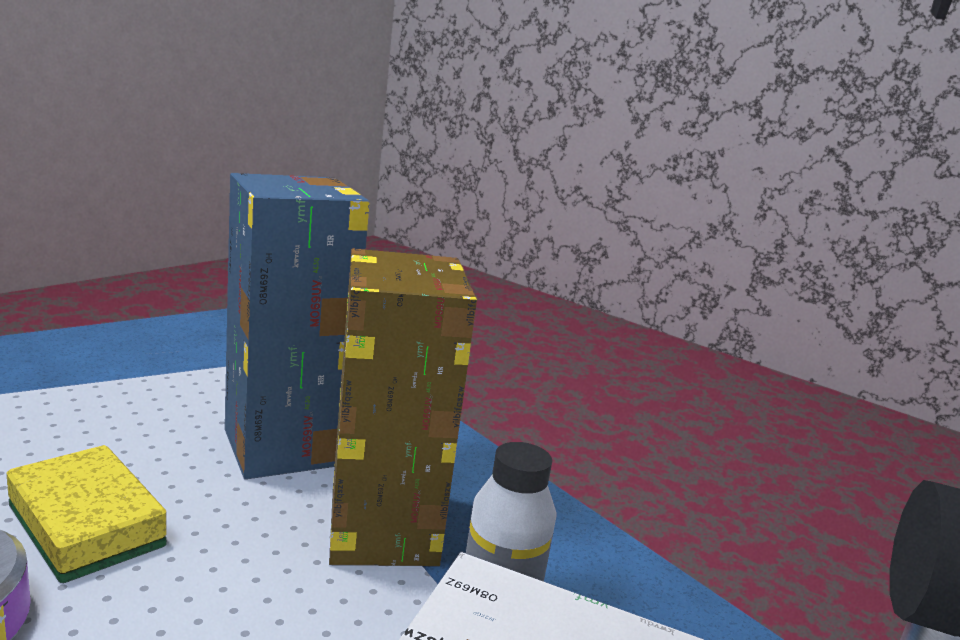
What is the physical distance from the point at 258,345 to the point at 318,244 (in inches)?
3.01

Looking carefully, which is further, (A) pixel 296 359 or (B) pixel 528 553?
(A) pixel 296 359

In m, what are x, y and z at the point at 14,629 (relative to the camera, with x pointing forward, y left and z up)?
(0.365, 0.224, -0.149)

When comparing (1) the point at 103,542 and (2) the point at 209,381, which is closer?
(1) the point at 103,542

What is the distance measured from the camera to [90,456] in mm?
479

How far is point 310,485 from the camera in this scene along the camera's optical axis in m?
0.53

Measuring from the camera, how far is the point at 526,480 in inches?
15.12

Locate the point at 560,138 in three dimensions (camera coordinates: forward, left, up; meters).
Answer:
(3.777, -0.401, 0.904)

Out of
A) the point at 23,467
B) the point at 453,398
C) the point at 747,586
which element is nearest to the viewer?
the point at 453,398

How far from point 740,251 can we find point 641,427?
1146 mm

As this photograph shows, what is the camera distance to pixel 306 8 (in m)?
3.77

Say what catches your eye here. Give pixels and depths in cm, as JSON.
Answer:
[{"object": "box", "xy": [399, 407], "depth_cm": 42.1}]

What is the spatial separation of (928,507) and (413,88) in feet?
13.94

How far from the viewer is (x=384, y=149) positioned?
4482mm

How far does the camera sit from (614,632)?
1.110 feet

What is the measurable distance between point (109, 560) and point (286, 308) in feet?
0.58

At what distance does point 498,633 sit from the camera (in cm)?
32.8

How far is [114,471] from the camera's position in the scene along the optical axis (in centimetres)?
46.7
